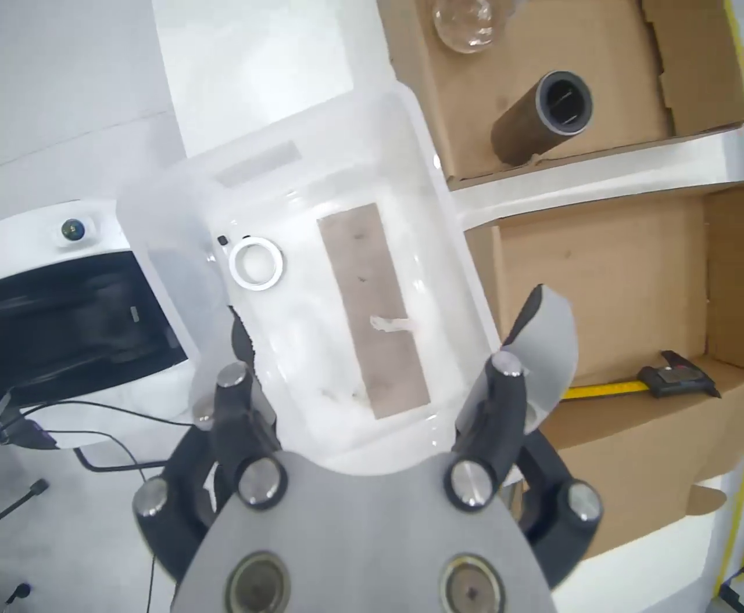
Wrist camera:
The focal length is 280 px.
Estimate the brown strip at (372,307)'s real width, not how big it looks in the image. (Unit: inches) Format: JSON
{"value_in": 2}

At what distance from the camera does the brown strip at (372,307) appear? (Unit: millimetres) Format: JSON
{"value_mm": 277}

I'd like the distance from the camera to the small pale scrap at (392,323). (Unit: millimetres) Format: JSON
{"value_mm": 281}

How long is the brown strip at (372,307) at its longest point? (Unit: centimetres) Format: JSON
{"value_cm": 21}

